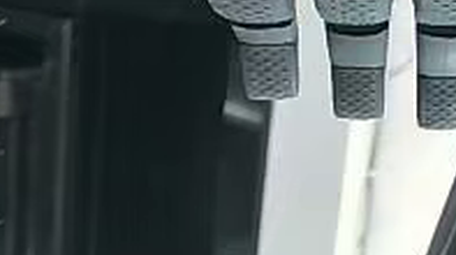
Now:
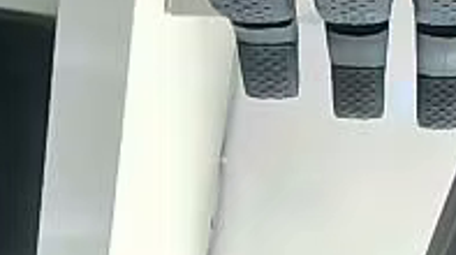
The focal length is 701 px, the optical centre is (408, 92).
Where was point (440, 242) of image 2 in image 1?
on the gripper
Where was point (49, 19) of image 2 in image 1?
out of view
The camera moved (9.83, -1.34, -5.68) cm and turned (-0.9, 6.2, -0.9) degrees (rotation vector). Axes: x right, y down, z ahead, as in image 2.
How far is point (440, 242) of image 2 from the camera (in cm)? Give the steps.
Same point in image 1: it moves with the camera, so can't triangulate
Estimated depth: about 8.1 cm
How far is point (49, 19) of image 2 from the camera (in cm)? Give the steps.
Same point in image 1: out of view, so can't triangulate
Estimated depth: about 39.9 cm
